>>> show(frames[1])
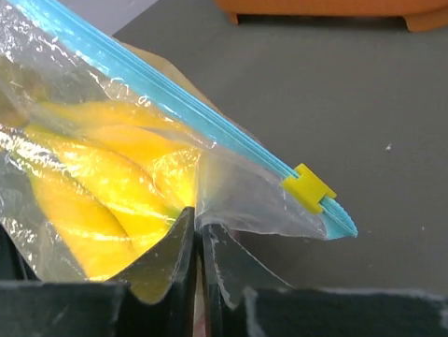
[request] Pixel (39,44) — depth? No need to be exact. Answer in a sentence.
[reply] That's 16 cm.
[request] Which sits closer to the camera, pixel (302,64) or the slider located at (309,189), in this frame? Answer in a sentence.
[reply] The slider located at (309,189) sits closer.
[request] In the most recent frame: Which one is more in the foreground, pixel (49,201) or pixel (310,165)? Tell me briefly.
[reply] Pixel (49,201).
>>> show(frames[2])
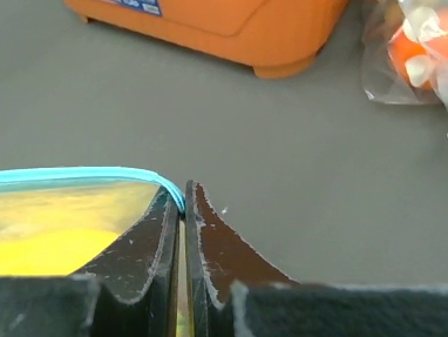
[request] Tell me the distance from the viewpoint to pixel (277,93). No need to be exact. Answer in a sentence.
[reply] I'd say 47 cm.
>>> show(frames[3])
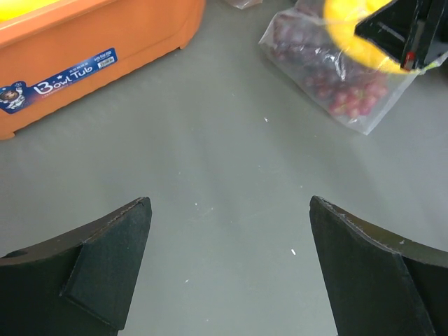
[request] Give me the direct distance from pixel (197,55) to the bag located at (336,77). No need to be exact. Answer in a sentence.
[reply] It's about 21 cm.
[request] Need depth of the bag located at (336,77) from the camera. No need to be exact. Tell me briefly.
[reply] Roughly 40 cm.
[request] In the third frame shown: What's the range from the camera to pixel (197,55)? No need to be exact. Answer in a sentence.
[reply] Its depth is about 39 cm.
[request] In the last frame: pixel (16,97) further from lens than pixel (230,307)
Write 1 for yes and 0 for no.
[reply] 0
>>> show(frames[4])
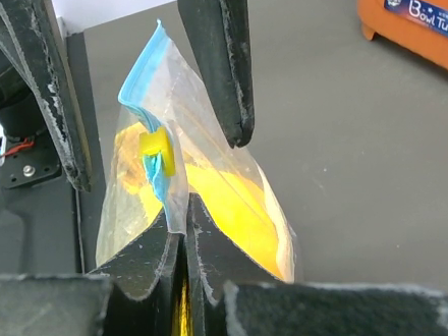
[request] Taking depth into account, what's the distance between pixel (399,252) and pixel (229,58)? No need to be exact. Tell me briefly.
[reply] Best guess: 31 cm.
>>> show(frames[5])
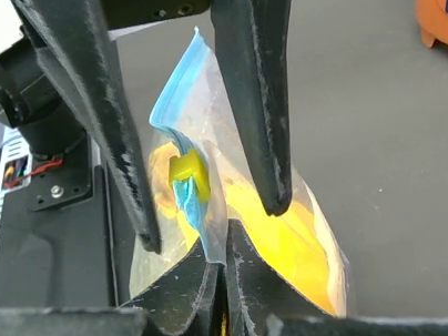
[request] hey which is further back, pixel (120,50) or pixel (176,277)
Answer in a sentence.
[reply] I think pixel (120,50).
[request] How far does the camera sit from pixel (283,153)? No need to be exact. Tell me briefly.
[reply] Somewhere near 11 cm.
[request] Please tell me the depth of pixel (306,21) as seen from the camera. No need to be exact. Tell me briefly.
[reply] Maybe 62 cm.
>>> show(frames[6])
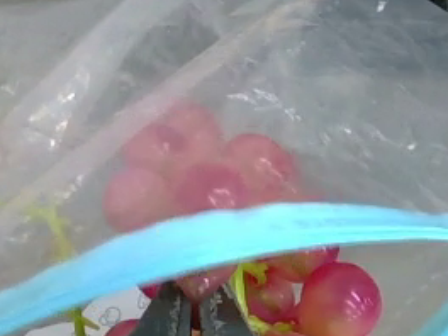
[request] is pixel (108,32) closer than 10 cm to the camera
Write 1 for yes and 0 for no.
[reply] 0
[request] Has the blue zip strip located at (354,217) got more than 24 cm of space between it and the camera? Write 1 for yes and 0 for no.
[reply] 0
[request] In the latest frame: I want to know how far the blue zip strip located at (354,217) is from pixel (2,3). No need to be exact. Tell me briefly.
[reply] Around 27 cm, point to point.
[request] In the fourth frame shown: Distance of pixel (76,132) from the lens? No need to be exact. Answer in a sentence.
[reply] I'd estimate 9 cm.
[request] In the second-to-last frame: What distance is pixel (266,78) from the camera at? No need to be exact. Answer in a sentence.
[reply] The camera is 10 cm from pixel (266,78).
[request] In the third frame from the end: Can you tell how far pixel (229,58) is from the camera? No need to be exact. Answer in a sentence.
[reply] I'd say 10 cm.
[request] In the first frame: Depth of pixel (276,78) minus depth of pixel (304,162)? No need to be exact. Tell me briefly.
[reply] by 9 cm
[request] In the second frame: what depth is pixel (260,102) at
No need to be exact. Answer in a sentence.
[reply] I'd estimate 47 cm.
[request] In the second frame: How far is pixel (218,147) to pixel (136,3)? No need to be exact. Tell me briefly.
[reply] About 17 cm.
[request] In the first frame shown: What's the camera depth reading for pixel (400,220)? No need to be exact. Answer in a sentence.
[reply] Its depth is about 27 cm.
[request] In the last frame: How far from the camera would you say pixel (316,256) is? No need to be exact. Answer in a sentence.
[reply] It's roughly 15 cm from the lens.
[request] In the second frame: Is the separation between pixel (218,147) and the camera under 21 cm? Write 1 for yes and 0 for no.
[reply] 0
